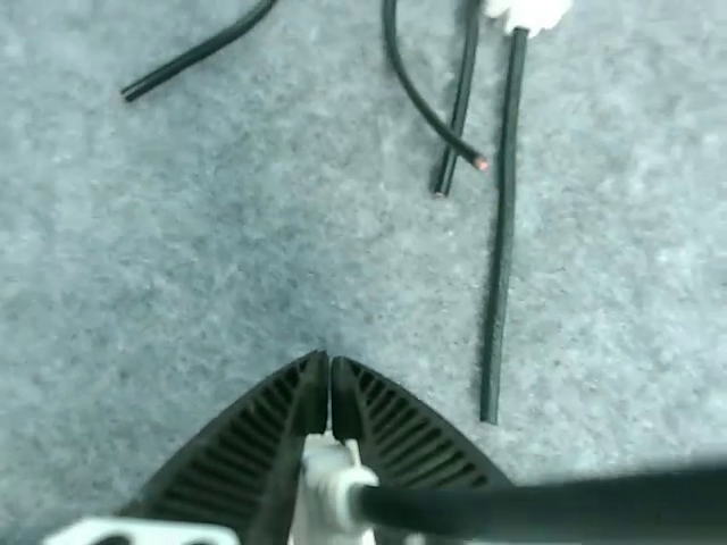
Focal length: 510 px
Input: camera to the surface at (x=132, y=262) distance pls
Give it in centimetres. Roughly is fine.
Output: 15 centimetres.
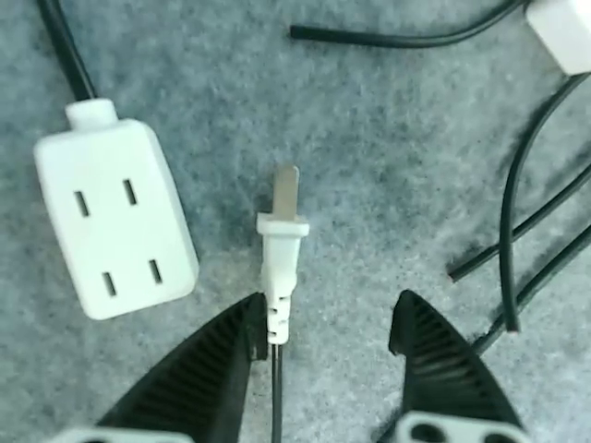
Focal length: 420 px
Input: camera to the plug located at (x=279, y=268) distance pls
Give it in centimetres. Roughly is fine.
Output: 12 centimetres.
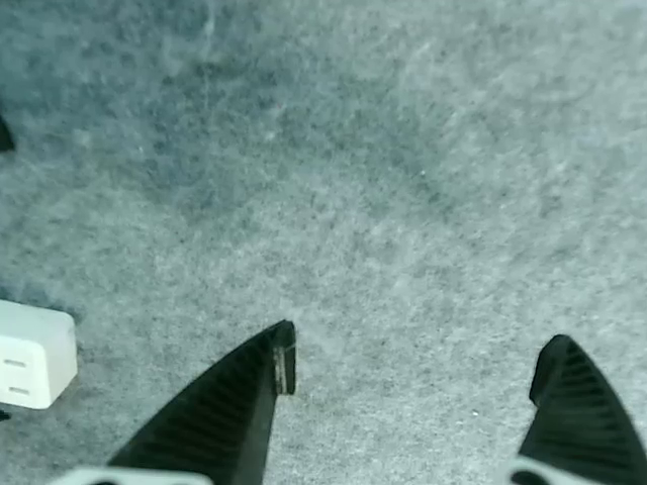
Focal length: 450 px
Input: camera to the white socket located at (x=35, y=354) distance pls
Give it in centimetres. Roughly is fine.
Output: 14 centimetres.
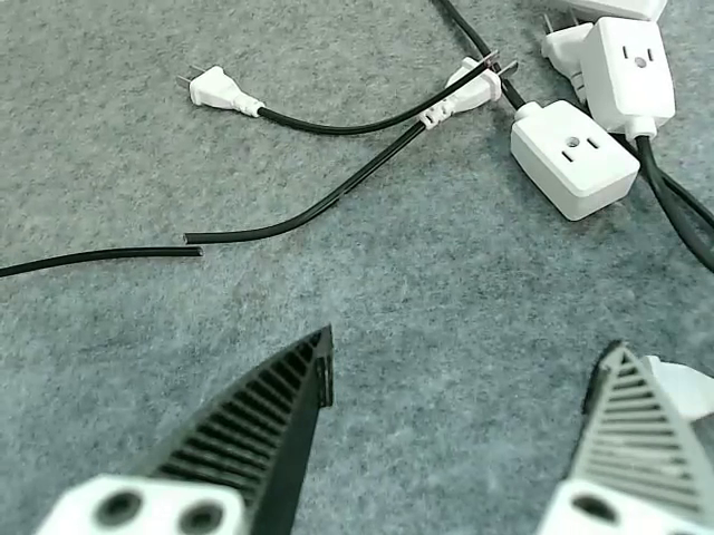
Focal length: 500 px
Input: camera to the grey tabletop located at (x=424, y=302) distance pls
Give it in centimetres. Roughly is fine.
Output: 21 centimetres.
